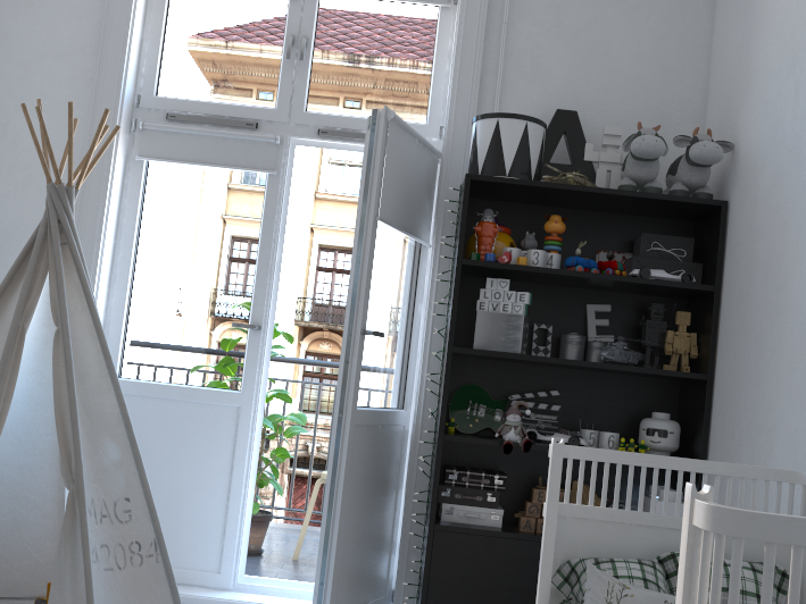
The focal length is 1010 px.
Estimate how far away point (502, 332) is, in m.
3.50
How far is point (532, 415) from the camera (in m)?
3.67
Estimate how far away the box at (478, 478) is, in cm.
360.2
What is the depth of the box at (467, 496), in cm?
359.6
